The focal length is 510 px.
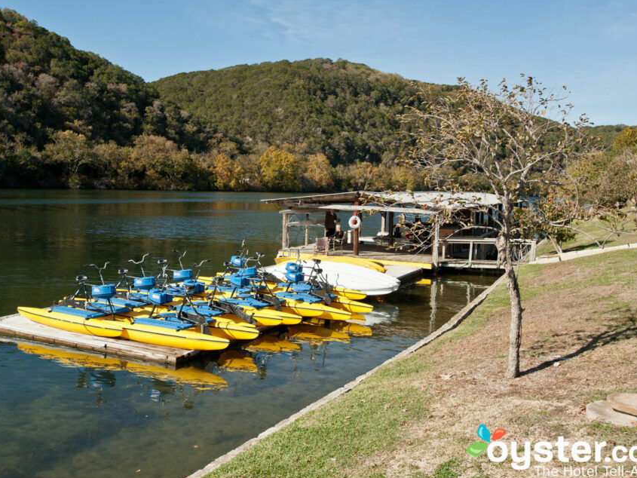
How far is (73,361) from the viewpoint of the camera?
1424cm

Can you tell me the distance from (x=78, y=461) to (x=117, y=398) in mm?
2833

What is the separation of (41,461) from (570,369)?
31.0ft

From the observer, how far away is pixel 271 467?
716 centimetres

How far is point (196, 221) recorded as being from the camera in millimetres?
54412

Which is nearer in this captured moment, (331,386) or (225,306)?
(331,386)

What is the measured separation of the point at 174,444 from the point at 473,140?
782 centimetres

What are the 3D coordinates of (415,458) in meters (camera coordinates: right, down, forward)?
(1.26, 2.86, 6.80)

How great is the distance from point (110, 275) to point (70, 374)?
1286 centimetres

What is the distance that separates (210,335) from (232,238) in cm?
2910

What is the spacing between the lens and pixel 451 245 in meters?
30.6

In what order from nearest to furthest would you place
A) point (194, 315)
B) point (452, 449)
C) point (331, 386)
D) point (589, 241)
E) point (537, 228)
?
1. point (452, 449)
2. point (537, 228)
3. point (331, 386)
4. point (194, 315)
5. point (589, 241)

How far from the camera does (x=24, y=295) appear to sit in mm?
21156

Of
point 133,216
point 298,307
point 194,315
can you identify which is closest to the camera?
point 194,315

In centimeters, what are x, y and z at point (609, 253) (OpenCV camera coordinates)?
(1188, 60, 2153)

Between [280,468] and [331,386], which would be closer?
[280,468]

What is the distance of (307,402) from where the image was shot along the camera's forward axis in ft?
39.2

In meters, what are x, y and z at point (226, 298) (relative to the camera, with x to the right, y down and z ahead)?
(-3.25, 2.11, 18.03)

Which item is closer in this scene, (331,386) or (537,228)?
(537,228)

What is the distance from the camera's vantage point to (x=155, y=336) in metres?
14.5

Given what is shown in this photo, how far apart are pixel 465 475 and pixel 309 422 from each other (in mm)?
3170

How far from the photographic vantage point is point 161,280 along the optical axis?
23.2m

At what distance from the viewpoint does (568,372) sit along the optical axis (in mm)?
8906
